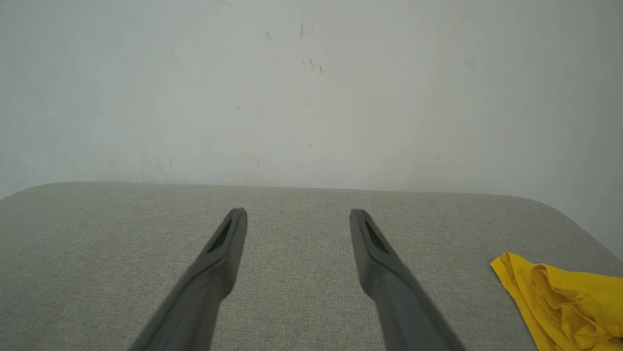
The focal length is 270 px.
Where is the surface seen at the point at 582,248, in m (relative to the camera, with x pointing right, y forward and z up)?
(0.342, 0.336, -0.092)

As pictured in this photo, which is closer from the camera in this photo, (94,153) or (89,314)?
(89,314)

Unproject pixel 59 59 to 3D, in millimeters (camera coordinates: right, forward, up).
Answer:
(-574, 571, 265)

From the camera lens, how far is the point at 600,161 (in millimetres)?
491

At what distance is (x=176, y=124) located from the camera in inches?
23.75

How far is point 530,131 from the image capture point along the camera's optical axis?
0.494 meters

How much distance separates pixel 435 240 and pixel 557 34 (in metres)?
0.395

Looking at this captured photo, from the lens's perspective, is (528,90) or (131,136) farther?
(131,136)

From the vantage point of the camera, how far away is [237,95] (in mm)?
554

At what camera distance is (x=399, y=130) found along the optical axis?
53.5cm

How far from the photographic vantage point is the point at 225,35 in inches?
19.94

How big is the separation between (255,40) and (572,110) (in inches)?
22.60

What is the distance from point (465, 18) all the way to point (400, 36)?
0.101 m

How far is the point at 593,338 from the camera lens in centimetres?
20.1

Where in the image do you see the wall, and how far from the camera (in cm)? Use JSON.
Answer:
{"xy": [301, 68], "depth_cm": 51.2}

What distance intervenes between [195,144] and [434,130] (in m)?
0.515

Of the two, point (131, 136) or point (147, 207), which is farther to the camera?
point (131, 136)

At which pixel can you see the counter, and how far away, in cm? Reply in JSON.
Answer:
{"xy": [60, 249], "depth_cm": 32.5}

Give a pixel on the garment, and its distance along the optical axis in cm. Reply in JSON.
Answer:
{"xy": [579, 315], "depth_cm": 21.4}

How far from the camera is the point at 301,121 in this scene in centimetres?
55.8
